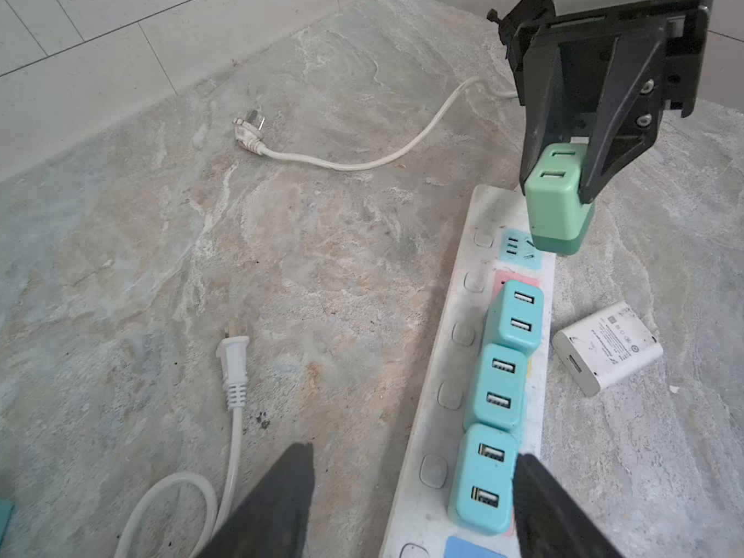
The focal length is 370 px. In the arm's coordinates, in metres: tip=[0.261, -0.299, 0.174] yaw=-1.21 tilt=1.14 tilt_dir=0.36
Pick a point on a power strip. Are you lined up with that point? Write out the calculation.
Power strip: pixel (494, 253)
Where the gripper would land if it went straight down: (414, 509)
Offset right in the picture ≈ 0.065 m
Offset up in the picture ≈ 0.161 m
Picture right, in the arm's axes = (cos(yaw), sin(yaw)) = (cos(-1.21), sin(-1.21)) = (0.353, -0.936)
Picture up, in the arm's axes = (-sin(yaw), cos(yaw)) = (0.936, 0.353)
Move = offset right · picture right + offset up · picture up = 0.065 · (0.353, -0.936) + 0.161 · (0.936, 0.353) = (0.174, -0.004) m
Goal = tip + move = (0.261, -0.299) + (0.174, -0.004) = (0.435, -0.303) m
Distance to move = √(0.174² + (-0.004)²) = 0.174 m
Lined up (within 0.02 m)? 0.174 ≥ 0.02, so no
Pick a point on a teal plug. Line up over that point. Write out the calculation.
Teal plug: pixel (516, 308)
Where the gripper would land if it went straight down: (414, 509)
Offset right in the picture ≈ 0.062 m
Offset up in the picture ≈ 0.091 m
Picture right, in the arm's axes = (cos(yaw), sin(yaw)) = (cos(-1.21), sin(-1.21)) = (0.353, -0.936)
Picture up, in the arm's axes = (-sin(yaw), cos(yaw)) = (0.936, 0.353)
Move = offset right · picture right + offset up · picture up = 0.062 · (0.353, -0.936) + 0.091 · (0.936, 0.353) = (0.107, -0.026) m
Goal = tip + move = (0.261, -0.299) + (0.107, -0.026) = (0.368, -0.325) m
Distance to move = √(0.107² + (-0.026)²) = 0.110 m
Lined up before the move (within 0.02 m)? 0.110 ≥ 0.02, so no
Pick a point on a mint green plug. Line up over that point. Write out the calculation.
Mint green plug: pixel (560, 219)
Where the gripper would land if it went straight down: (414, 509)
Offset right in the picture ≈ 0.074 m
Offset up in the picture ≈ 0.107 m
Picture right, in the arm's axes = (cos(yaw), sin(yaw)) = (cos(-1.21), sin(-1.21)) = (0.353, -0.936)
Picture up, in the arm's axes = (-sin(yaw), cos(yaw)) = (0.936, 0.353)
Move = offset right · picture right + offset up · picture up = 0.074 · (0.353, -0.936) + 0.107 · (0.936, 0.353) = (0.126, -0.031) m
Goal = tip + move = (0.261, -0.299) + (0.126, -0.031) = (0.387, -0.330) m
Distance to move = √(0.126² + (-0.031)²) = 0.130 m
Lined up before the move (within 0.02 m)? 0.130 ≥ 0.02, so no
